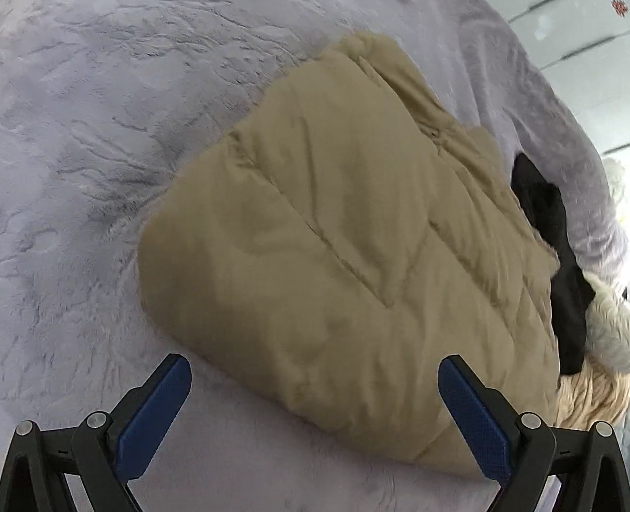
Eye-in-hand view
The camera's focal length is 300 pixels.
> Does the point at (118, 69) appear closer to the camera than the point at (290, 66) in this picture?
Yes.
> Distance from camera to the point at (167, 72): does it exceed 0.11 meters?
Yes.
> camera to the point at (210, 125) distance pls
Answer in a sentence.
It's roughly 0.157 meters from the lens.
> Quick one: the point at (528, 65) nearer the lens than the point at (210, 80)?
No.
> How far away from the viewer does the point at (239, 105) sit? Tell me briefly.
Somewhere near 0.171 meters.
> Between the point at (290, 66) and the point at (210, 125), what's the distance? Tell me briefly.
Looks like 0.095 meters.
